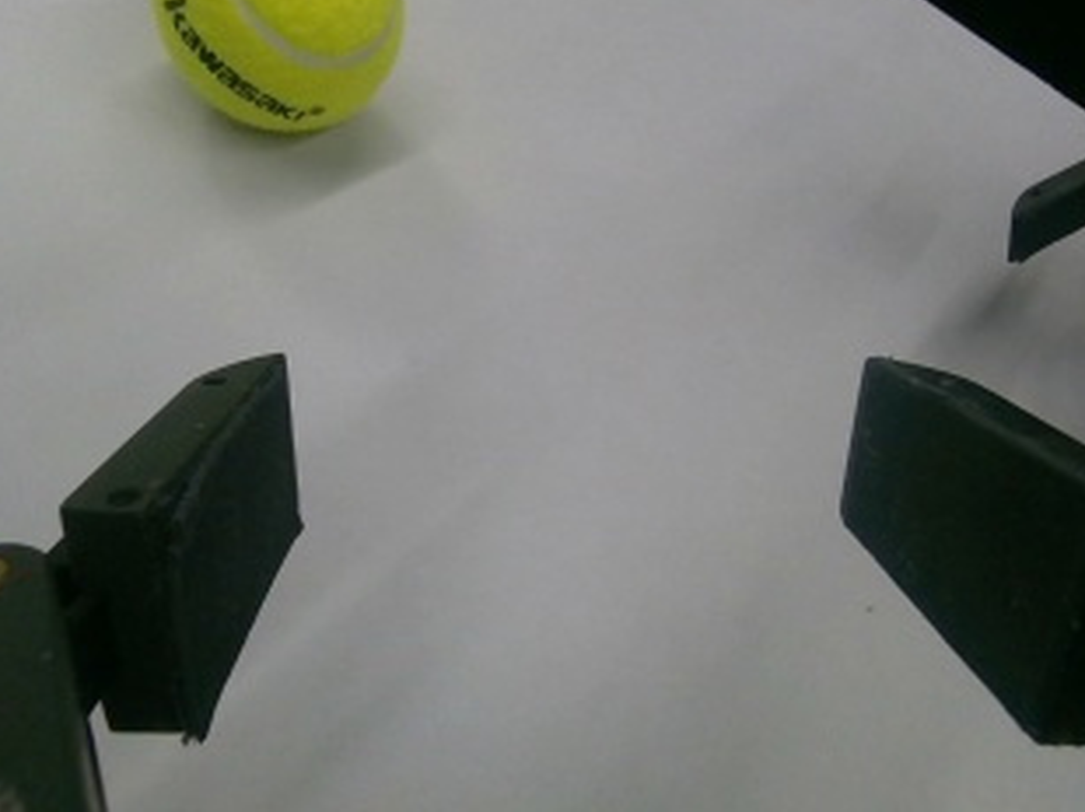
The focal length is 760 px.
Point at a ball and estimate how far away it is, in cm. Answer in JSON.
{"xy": [278, 40], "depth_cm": 18.7}
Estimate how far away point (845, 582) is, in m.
0.206
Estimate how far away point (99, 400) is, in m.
0.173
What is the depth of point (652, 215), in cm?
26.0
